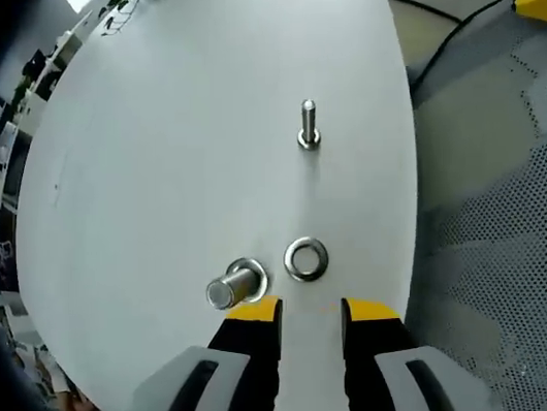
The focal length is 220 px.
The depth at the silver steel washer near (307, 242) is 7 in.
